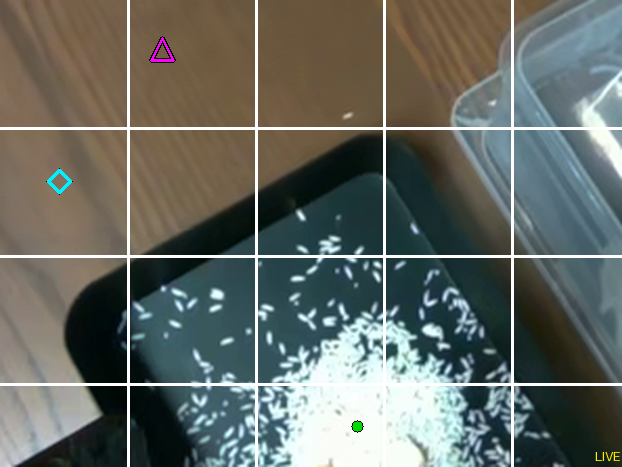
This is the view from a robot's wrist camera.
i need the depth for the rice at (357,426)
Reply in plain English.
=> Roughly 36.3 centimeters.
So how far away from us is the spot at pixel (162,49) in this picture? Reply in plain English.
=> Roughly 40.9 centimeters.
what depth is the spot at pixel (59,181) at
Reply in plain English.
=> That's 39.4 centimeters.
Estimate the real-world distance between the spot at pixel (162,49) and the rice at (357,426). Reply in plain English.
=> Close to 23.9 centimeters.
